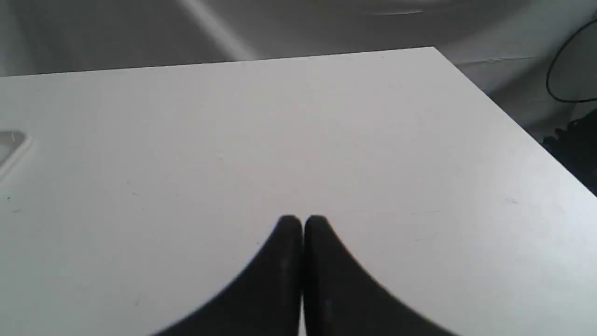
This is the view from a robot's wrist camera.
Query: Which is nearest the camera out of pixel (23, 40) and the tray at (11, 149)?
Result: The tray at (11, 149)
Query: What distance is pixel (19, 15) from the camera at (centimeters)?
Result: 125.4 centimeters
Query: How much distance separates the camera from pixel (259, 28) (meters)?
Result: 1.337 meters
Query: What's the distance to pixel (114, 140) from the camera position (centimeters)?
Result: 49.6 centimeters
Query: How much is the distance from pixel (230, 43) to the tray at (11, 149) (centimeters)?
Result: 93.5 centimeters
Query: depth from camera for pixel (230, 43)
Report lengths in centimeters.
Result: 135.1 centimeters
